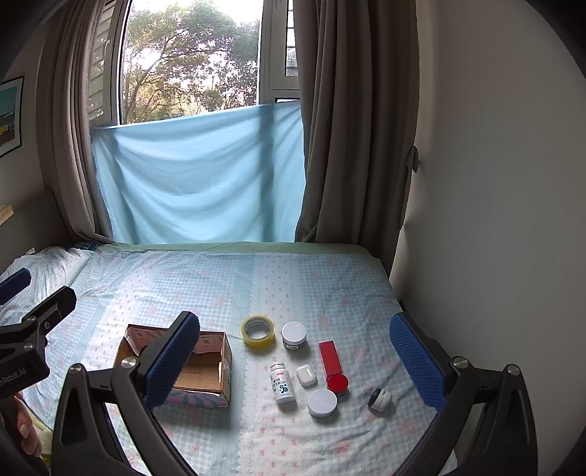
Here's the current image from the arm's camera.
**Question:** Identify whichever of pixel [394, 386] and pixel [169, 294] lies farther from the camera. Return JSON.
**Answer:** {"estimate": "pixel [169, 294]"}

**Question:** Does pixel [372, 242] lie beyond 20 inches of the camera? Return JSON.
**Answer:** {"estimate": true}

**Question:** From the camera's point of view, which is nearer: pixel [300, 145] or pixel [438, 267]? Return JSON.
**Answer:** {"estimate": "pixel [438, 267]"}

